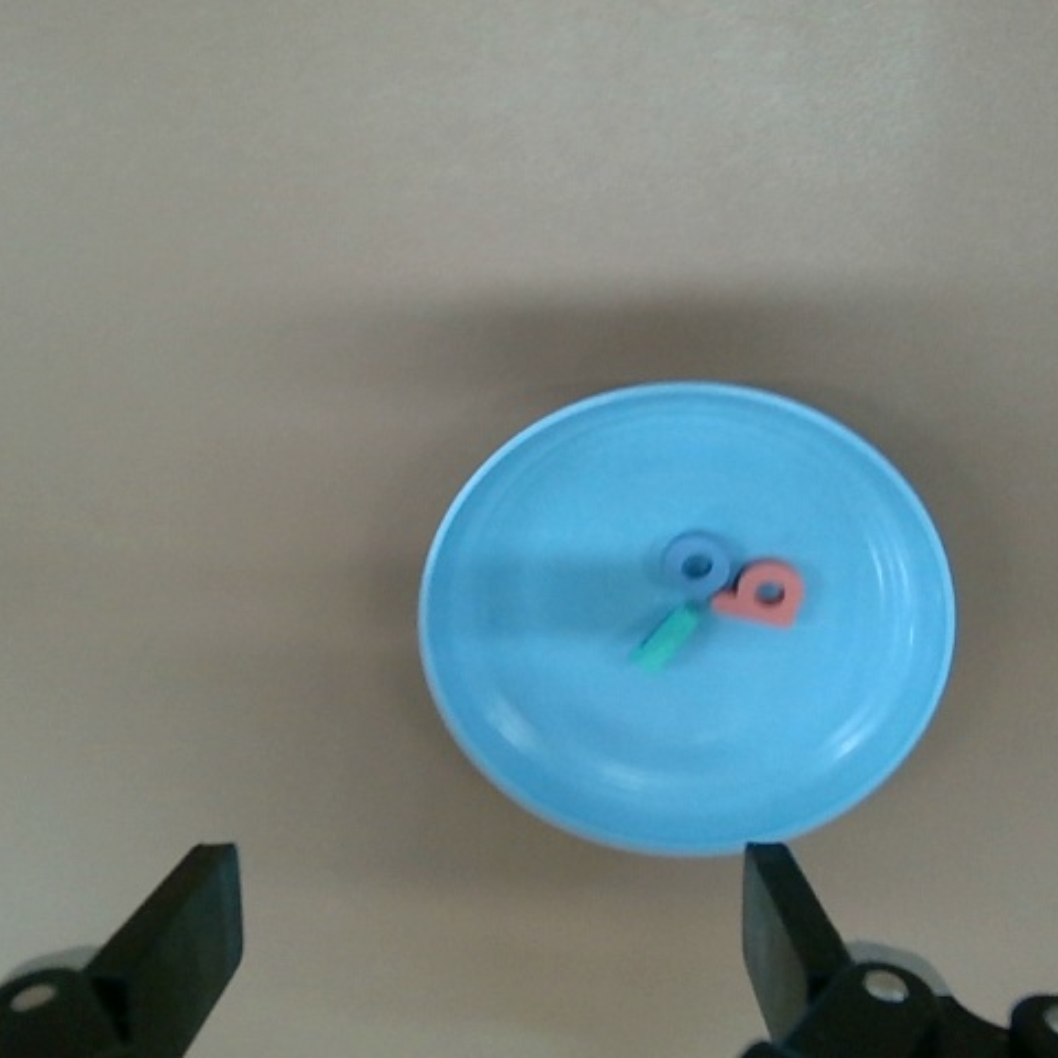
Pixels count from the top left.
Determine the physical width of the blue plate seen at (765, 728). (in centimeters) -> 19.5 centimeters
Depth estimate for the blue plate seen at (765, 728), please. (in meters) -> 0.348 meters
